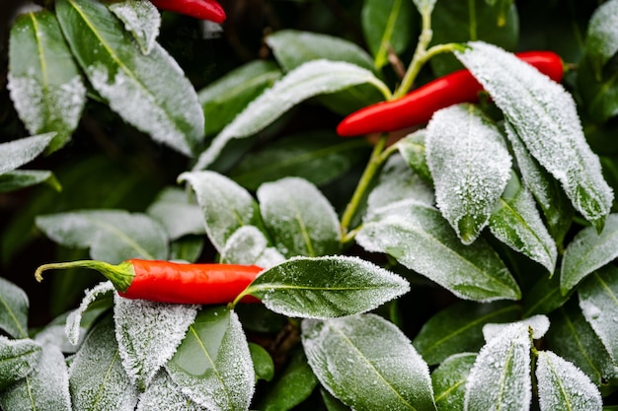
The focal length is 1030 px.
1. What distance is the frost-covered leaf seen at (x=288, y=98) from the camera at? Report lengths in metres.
0.463
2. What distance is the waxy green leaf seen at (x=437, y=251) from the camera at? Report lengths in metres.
0.423
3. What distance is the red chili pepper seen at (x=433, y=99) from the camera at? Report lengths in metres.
0.457
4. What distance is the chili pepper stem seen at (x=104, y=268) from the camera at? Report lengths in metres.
0.389
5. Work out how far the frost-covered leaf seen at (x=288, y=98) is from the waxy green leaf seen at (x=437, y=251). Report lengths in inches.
3.9
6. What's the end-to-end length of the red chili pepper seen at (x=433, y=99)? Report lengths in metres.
0.104
